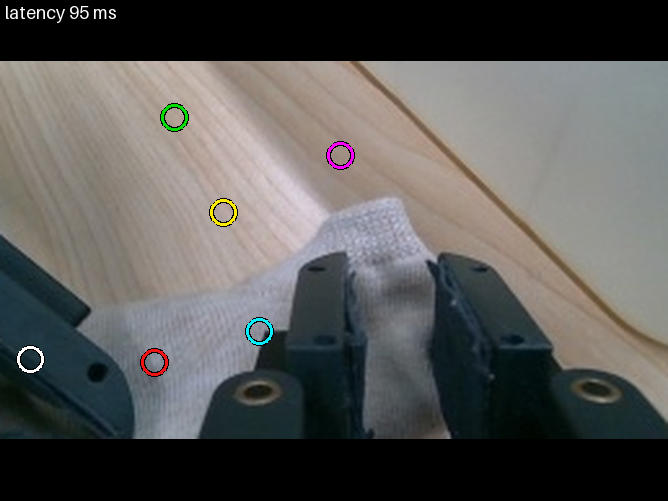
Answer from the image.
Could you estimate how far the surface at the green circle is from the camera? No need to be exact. 18 cm
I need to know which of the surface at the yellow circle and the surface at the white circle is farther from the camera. the surface at the yellow circle
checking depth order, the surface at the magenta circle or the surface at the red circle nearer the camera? the surface at the red circle
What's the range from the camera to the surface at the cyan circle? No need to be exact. 9 cm
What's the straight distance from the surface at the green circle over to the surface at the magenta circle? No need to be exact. 5 cm
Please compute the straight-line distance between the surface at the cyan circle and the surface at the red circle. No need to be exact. 2 cm
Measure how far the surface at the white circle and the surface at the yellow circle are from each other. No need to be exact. 8 cm
